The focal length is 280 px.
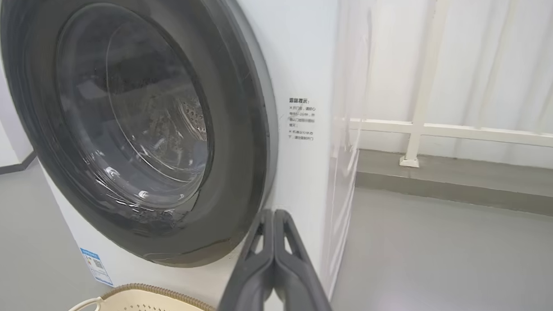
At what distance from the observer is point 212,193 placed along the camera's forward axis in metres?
0.334

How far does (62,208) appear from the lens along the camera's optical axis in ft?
1.789

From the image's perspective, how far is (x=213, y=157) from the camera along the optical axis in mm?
319

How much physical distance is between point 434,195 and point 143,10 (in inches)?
40.61

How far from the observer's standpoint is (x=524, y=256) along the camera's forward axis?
2.363 feet

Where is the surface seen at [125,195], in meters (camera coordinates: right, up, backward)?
(-0.256, -0.069, -0.449)

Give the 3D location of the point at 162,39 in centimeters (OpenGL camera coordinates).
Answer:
(-13.5, 13.8, -32.7)

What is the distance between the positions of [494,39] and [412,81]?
0.255 m

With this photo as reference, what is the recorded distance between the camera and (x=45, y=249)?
768 mm

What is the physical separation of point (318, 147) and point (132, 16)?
26.5cm

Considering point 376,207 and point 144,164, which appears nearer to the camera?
point 144,164

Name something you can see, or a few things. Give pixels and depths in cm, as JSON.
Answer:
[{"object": "white railing", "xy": [468, 133], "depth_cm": 92.5}, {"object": "pale curtain", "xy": [524, 43], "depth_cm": 83.6}]

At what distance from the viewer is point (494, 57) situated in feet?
2.868

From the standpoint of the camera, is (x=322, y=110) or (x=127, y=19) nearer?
(x=322, y=110)

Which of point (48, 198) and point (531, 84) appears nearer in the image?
point (531, 84)

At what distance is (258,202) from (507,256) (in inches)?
31.25

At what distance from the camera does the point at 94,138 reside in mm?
461

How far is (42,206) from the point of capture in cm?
99.4
